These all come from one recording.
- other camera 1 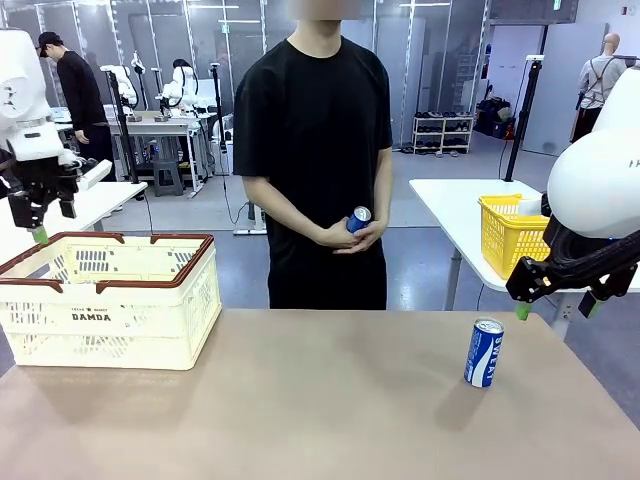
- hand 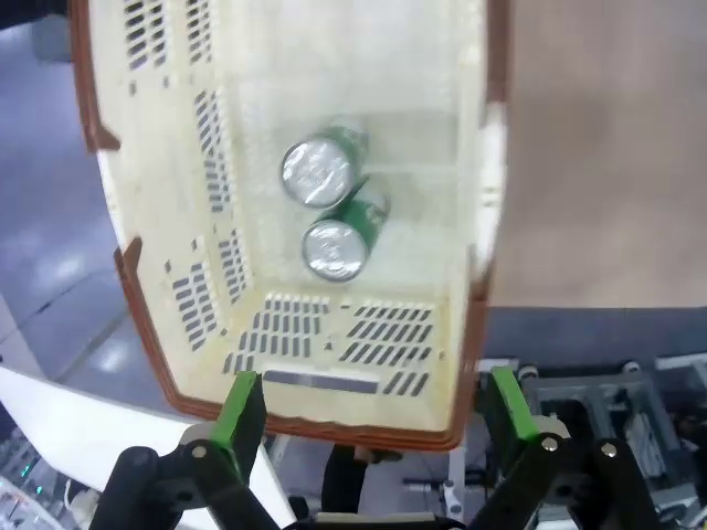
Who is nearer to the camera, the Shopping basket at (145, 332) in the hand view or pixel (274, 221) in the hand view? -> The Shopping basket at (145, 332) in the hand view
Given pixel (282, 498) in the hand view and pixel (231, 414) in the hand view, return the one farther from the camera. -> Pixel (282, 498) in the hand view
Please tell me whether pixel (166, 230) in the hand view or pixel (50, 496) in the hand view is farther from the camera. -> Pixel (50, 496) in the hand view
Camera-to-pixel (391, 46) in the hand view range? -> 13.0 inches
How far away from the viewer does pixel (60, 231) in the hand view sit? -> 66.4 inches
